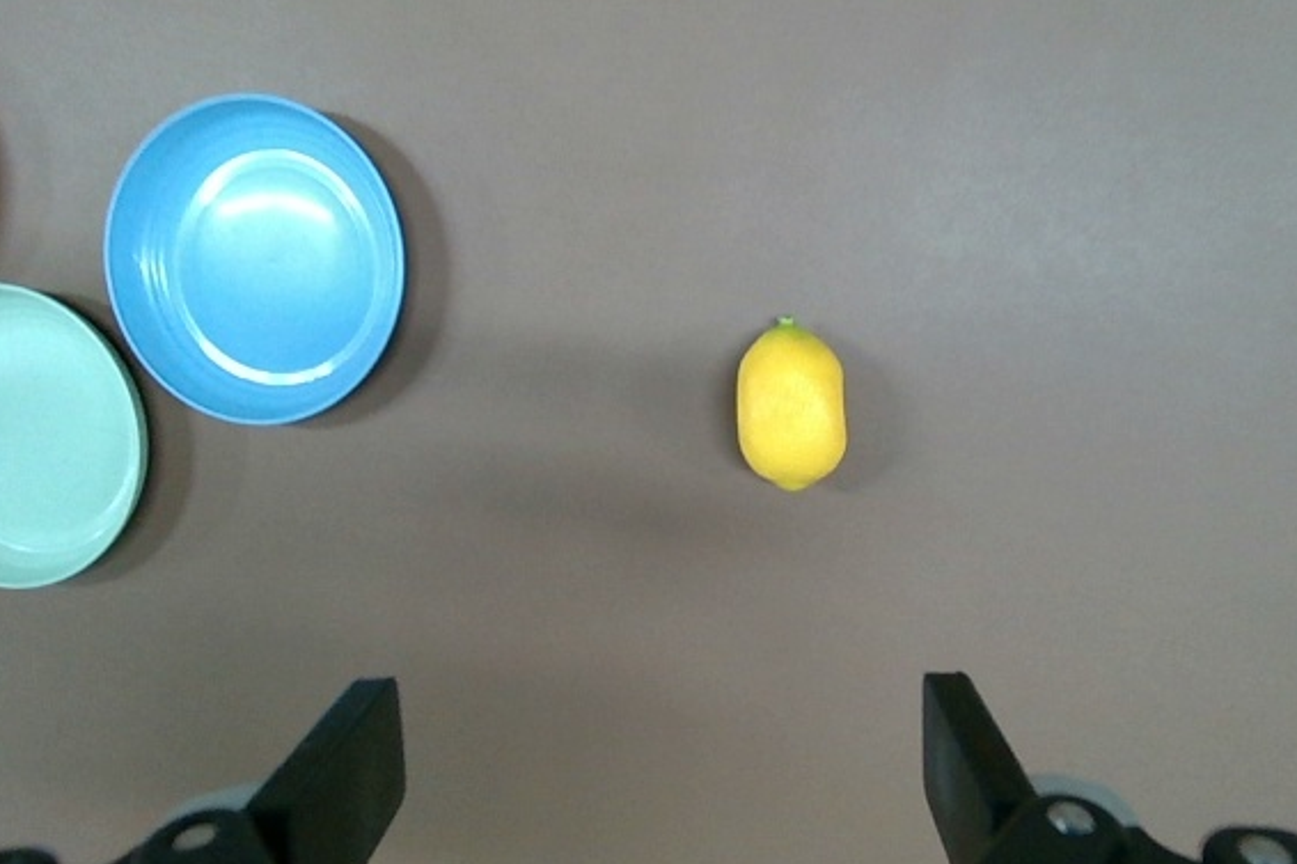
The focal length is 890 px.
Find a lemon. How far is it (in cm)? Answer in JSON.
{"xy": [791, 406], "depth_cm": 45.0}
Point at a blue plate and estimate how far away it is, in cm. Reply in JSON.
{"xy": [255, 257], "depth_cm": 54.5}
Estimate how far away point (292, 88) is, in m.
0.542
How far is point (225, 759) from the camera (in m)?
0.589
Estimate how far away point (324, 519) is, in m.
0.562
